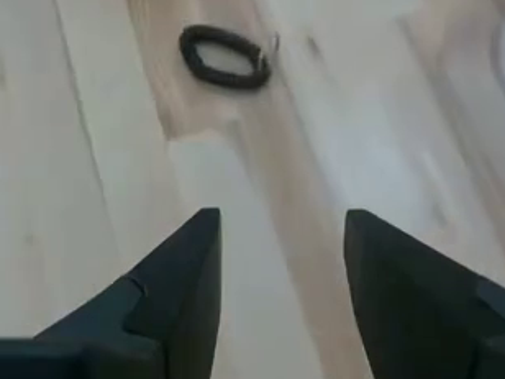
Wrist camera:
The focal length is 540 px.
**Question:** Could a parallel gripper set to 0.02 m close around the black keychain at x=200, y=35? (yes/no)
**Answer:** no

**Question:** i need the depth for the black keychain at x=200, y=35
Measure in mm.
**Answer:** Approximately 326 mm.

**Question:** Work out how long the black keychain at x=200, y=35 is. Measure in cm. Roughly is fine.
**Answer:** Somewhere around 6 cm.

